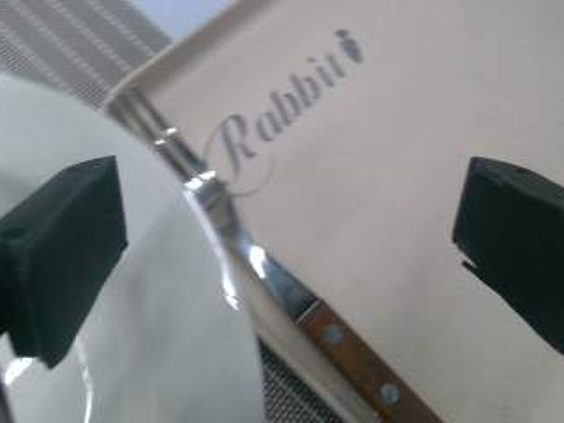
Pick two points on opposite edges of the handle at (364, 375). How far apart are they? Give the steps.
Actual span ≈ 1.3 cm
Endpoints: (353, 386), (381, 359)
Span in the image = √((381 - 353)² + (386 - 359)²) = 39 px
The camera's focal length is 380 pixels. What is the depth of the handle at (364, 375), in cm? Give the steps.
Distance = focal length · actual span / span in the image = 380 · 1.3 / 39 = 12.7 cm
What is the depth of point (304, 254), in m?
0.15
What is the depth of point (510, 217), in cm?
7.8
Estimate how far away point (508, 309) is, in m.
0.15
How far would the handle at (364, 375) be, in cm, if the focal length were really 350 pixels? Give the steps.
Distance = focal length · actual span / span in the image = 350 · 1.3 / 39 = 11.7 cm
